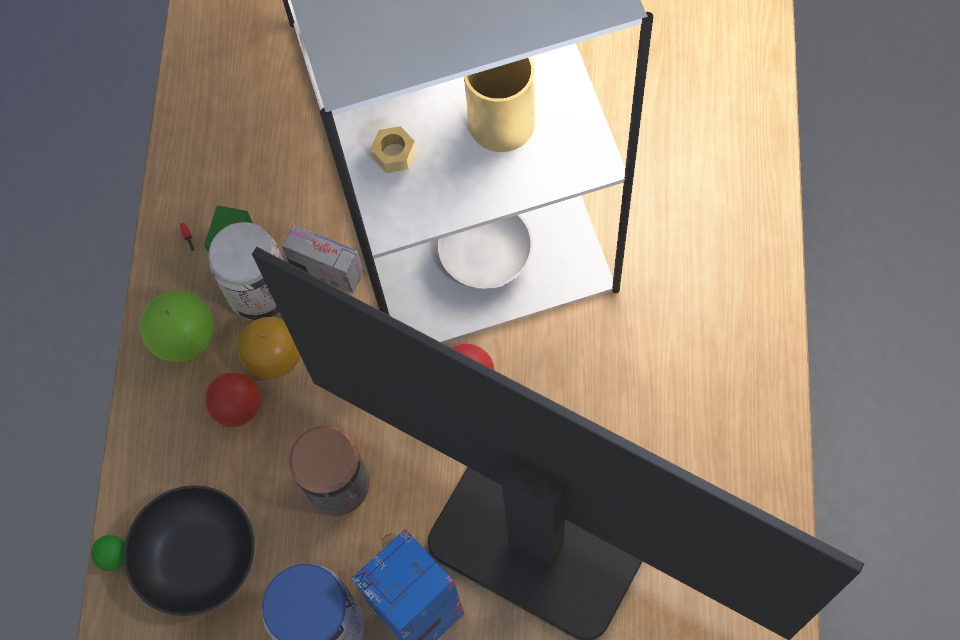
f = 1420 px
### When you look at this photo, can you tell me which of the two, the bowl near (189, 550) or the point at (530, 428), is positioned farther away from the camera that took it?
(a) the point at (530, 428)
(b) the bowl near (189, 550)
(b)

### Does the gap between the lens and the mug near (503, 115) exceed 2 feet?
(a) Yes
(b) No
(a)

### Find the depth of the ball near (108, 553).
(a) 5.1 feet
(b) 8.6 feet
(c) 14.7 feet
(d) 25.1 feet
(a)

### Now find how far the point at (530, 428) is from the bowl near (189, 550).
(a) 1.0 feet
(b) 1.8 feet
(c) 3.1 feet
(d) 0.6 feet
(b)

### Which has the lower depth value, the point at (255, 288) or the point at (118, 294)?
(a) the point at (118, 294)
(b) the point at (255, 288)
(b)

